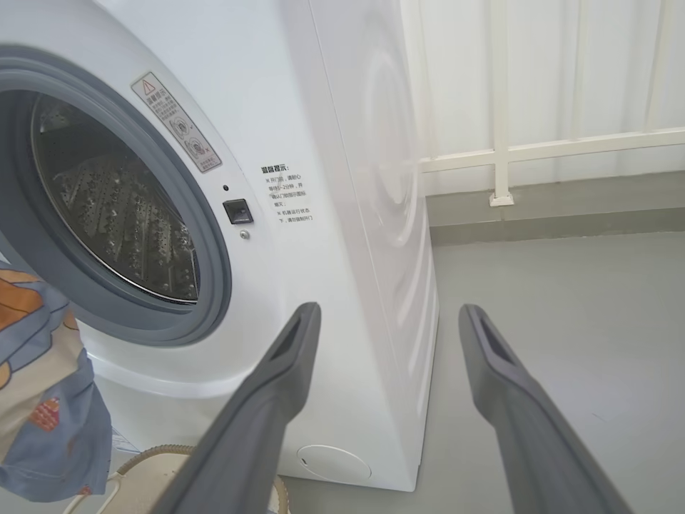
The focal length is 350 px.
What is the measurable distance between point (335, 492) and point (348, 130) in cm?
53.0

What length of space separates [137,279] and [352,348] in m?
0.393

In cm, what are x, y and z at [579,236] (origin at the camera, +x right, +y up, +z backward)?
(70.0, 6.3, -97.9)

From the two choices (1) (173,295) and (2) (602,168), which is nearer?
(1) (173,295)

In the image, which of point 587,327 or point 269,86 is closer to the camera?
point 269,86

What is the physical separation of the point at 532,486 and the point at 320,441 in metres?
0.461

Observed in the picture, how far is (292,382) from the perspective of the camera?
0.081 metres

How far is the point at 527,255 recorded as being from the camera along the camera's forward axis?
96.9 centimetres

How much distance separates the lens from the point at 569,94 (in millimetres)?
976

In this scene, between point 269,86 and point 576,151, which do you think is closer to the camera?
point 269,86

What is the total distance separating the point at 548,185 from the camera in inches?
46.37

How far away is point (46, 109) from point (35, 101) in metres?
0.035

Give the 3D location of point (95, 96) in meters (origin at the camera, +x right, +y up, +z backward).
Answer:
(-0.199, 0.130, -0.309)

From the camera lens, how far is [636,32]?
33.62 inches

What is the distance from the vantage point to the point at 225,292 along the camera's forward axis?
1.280 feet

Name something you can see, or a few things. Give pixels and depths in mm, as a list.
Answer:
- white fence (636,138): 941 mm

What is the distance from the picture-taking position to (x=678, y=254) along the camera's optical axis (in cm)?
79.6

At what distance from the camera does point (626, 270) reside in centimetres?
80.1
